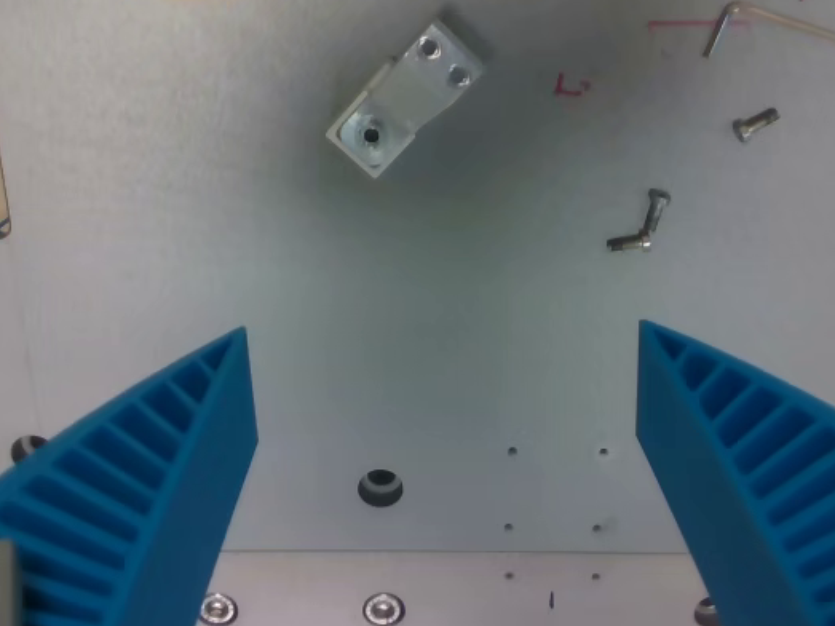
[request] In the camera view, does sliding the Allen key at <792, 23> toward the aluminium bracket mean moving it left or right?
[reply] left
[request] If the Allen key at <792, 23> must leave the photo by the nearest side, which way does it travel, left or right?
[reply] right
